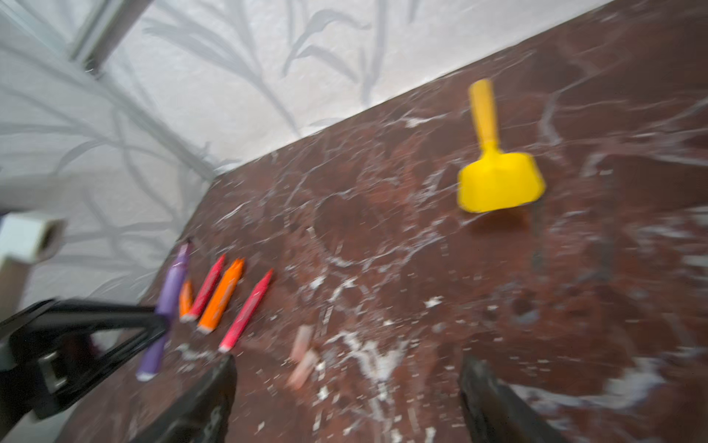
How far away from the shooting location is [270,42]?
0.508 metres

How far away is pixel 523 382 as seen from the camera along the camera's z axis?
0.184 m

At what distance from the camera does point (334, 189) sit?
0.438 metres

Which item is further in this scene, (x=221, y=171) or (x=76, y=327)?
(x=221, y=171)

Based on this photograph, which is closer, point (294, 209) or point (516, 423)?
point (516, 423)

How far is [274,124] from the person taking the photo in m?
0.661

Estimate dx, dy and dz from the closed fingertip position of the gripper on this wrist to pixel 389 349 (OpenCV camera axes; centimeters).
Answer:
(4.5, 6.6, 15.2)

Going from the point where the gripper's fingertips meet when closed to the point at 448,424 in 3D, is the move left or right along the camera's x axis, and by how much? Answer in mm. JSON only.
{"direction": "right", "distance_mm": 82}

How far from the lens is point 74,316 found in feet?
0.630

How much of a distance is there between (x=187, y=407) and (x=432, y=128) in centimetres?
41.2

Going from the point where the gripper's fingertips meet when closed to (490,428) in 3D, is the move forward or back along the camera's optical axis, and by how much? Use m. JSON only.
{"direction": "back", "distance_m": 0.018}

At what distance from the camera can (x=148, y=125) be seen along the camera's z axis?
0.716 m

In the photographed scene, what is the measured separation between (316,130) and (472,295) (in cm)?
54.2

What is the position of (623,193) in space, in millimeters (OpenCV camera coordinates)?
(241, -24, 214)

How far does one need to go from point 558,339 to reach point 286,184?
485mm

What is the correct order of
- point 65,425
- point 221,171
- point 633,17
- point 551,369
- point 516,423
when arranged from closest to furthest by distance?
point 516,423 → point 551,369 → point 633,17 → point 65,425 → point 221,171

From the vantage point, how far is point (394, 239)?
31.3 centimetres

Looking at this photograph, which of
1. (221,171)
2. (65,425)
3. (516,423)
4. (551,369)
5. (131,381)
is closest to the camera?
(516,423)

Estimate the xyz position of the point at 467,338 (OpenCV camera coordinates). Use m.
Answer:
(0.107, 0.094, 0.217)

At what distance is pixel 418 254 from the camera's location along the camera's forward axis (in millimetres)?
285

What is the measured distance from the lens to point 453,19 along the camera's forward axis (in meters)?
0.421

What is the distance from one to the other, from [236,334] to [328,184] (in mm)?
268

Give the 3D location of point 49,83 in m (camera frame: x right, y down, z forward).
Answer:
(-0.681, -0.304, 0.575)

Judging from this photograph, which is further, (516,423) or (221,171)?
(221,171)

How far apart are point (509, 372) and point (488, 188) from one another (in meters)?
0.162

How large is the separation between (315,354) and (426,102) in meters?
0.408

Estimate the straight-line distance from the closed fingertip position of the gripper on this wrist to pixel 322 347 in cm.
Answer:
21.0
